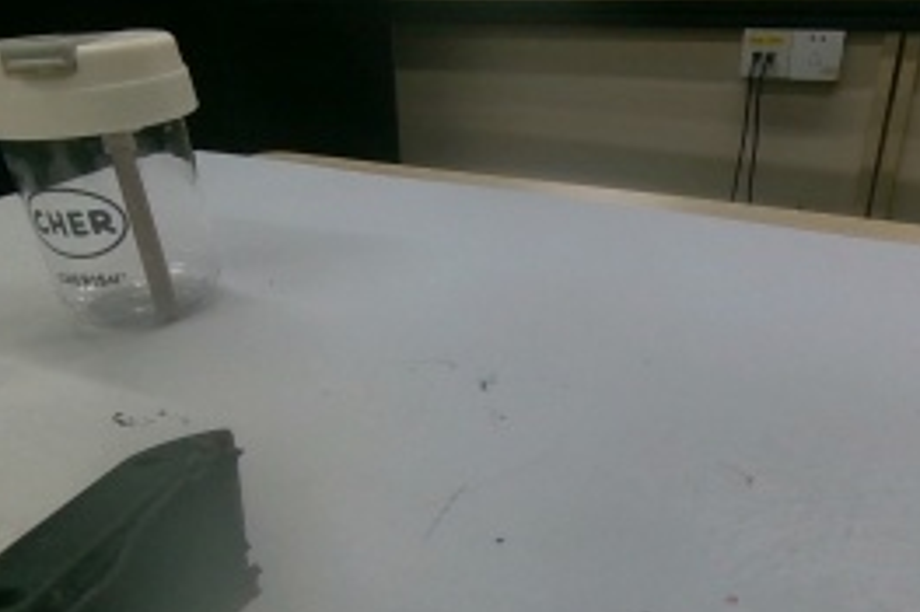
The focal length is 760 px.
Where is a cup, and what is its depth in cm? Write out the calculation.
Pixel: (82, 99)
Edge pixels: (71, 37), (112, 324)
Span in pixels = sqrt((112 - 71)^2 + (324 - 37)^2) = 290 px
Actual span ≈ 11.4 cm
Depth = focal length * actual span / span in pixels = 760 * 11.4 / 290 = 29.9 cm
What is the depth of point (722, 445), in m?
0.24
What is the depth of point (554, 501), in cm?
22.2
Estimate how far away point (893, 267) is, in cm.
36.6
